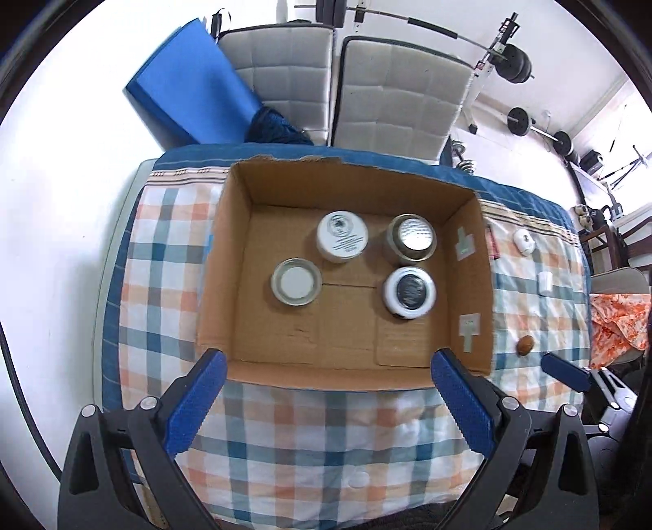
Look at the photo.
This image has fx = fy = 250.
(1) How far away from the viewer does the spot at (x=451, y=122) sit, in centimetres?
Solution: Its depth is about 62.9 centimetres.
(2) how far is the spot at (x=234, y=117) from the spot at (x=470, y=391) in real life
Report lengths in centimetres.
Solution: Best guess: 82.3 centimetres.
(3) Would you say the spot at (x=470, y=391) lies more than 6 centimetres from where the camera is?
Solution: yes
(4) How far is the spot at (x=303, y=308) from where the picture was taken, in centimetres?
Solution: 34.9 centimetres from the camera.
